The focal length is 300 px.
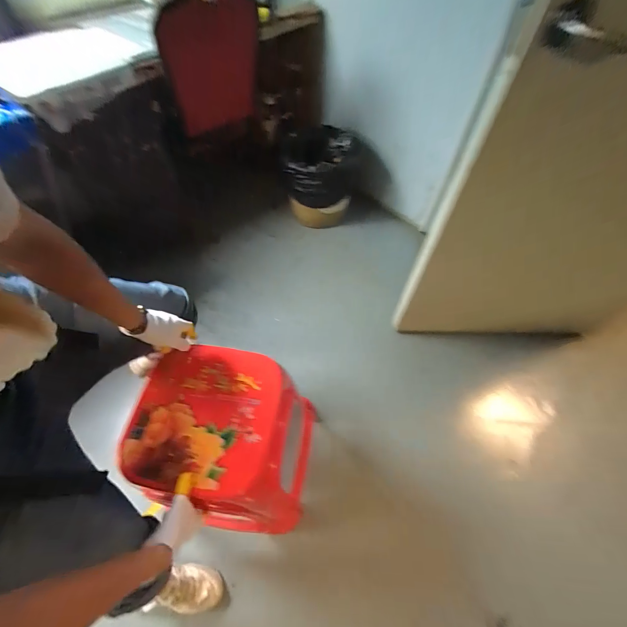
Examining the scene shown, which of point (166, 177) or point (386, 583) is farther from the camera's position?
point (166, 177)

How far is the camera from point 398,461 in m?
1.03

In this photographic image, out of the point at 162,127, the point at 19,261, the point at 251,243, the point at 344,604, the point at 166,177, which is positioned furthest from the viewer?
the point at 251,243

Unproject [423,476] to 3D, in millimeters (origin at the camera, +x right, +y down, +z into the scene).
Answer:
(359, 535, 991)

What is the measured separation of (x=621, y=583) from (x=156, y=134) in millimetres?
2077

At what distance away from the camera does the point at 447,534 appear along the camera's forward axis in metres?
0.91

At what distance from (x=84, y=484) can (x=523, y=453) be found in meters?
1.22

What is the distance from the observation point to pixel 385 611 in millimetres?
812

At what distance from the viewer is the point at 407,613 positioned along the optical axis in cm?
80.7

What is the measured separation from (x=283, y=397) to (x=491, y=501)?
2.449 ft

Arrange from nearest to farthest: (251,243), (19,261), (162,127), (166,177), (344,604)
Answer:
1. (19,261)
2. (344,604)
3. (162,127)
4. (166,177)
5. (251,243)

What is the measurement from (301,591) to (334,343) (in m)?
0.79

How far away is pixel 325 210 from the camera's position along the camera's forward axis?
1482 mm

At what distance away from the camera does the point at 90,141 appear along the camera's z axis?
0.95 meters

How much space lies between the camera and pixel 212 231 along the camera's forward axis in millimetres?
1386

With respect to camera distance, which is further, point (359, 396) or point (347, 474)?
point (359, 396)

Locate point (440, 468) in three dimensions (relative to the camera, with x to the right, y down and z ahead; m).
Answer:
(0.415, 0.509, 0.991)

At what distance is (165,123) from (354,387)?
3.768 ft

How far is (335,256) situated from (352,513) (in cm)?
111.9

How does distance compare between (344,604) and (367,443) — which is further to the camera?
(367,443)

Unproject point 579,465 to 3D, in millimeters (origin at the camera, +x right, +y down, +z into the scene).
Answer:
(870, 495, 988)

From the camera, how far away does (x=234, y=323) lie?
1.27 m

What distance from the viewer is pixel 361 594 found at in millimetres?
836
